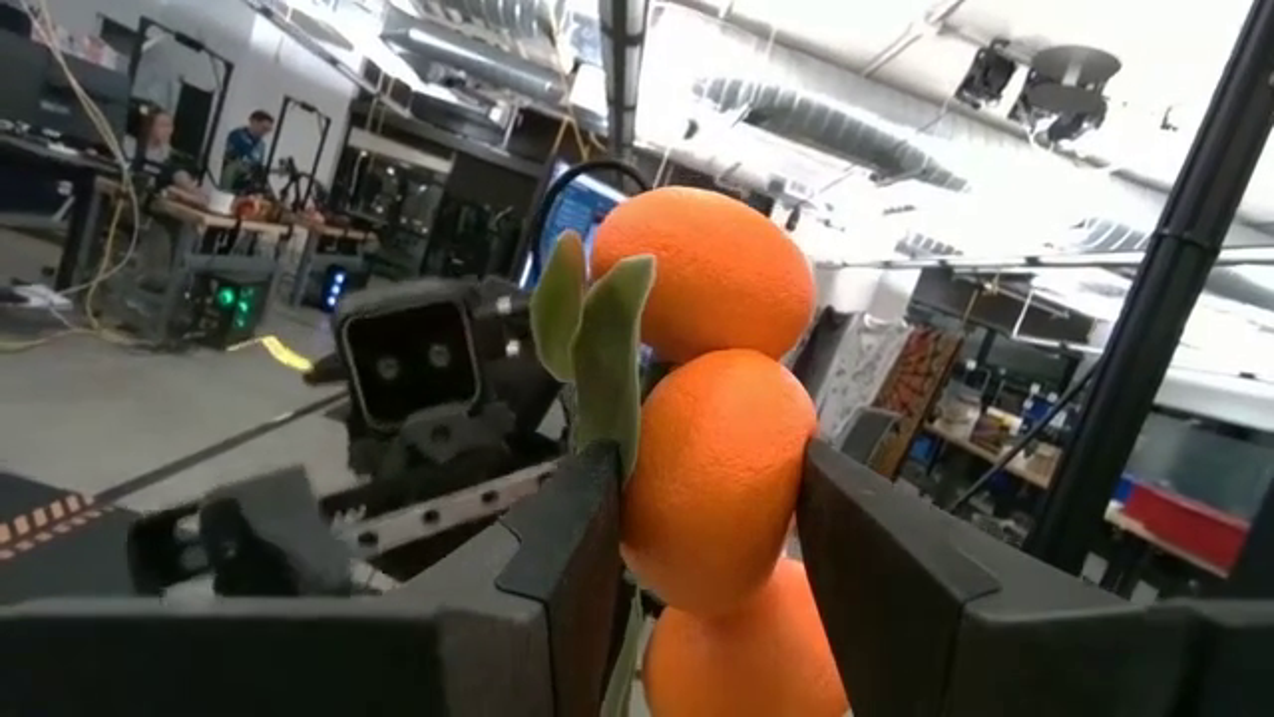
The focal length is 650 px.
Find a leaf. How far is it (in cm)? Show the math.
Position in the image: (608, 339)
Edge pixels: (601, 438), (619, 262)
Size in pixels = sqrt((619 - 601)^2 + (438 - 262)^2) = 177 px
Real size: about 2.8 cm
Depth = focal length * real size / size in pixels = 650 * 2.8 / 177 = 10.3 cm
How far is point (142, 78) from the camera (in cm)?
402.6
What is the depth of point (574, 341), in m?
0.101
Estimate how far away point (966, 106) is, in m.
3.690
